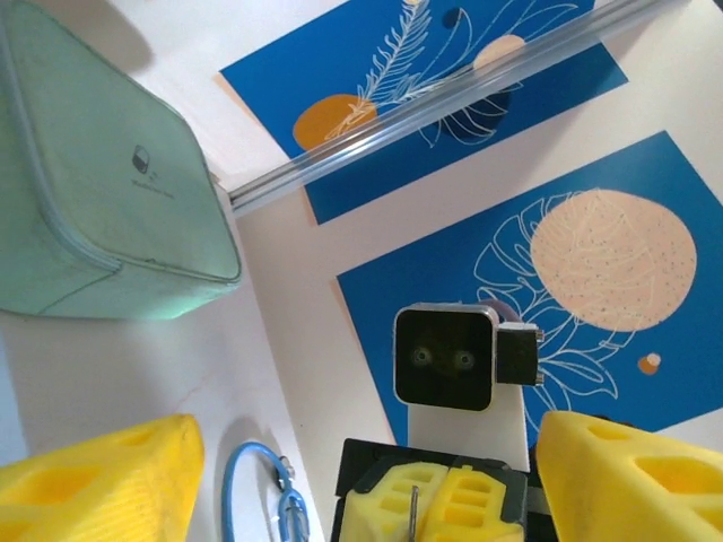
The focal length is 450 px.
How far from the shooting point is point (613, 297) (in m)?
0.69

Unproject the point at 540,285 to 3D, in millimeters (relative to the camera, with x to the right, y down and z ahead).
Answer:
(290, 24, 720)

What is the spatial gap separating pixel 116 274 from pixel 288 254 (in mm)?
539

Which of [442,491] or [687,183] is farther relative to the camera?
[687,183]

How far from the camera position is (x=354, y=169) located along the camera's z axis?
87.7cm

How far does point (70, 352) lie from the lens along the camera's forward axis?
351mm

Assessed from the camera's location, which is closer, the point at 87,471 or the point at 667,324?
the point at 87,471

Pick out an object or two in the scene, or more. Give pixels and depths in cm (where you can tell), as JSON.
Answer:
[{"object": "blue ring", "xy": [254, 486]}, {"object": "pale green case", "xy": [90, 192], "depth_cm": 31.9}, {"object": "key", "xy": [414, 512], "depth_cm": 11.9}]

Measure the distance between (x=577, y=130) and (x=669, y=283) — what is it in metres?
0.30

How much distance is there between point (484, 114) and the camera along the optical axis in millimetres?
834

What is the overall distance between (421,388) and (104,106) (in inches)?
14.70

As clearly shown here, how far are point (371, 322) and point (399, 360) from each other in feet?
1.92

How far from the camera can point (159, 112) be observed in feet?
1.58

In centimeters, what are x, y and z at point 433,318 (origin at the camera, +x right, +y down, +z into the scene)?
(3.0, 2.1, 18.9)

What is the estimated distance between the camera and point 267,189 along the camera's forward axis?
0.88 m

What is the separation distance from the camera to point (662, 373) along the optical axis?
63.8cm

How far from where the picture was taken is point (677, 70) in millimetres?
759
